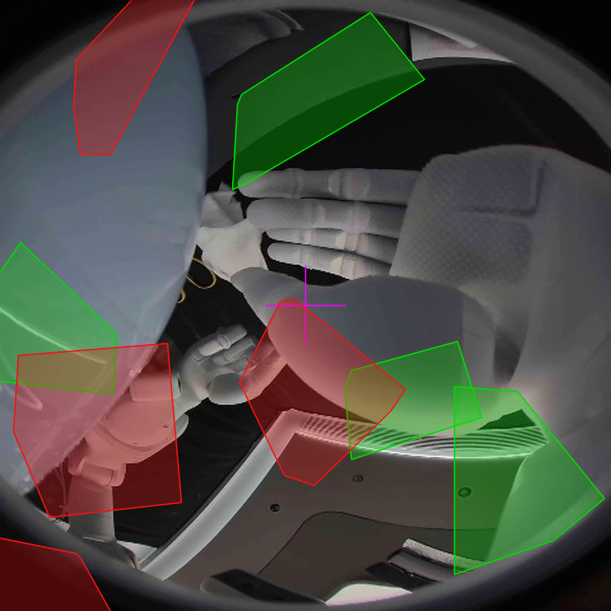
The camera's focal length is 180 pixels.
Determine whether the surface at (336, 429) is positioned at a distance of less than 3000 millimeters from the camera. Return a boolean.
True
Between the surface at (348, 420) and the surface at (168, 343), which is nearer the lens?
surface at (168, 343)
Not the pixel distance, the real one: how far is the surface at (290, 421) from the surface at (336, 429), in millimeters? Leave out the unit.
314
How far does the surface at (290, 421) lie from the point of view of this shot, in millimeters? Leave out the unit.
1218
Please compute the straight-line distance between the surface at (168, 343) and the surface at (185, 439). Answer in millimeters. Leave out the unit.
620
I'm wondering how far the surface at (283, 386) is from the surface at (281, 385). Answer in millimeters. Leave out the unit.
16
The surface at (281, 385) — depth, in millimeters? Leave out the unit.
1075
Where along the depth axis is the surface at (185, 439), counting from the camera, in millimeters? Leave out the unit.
767
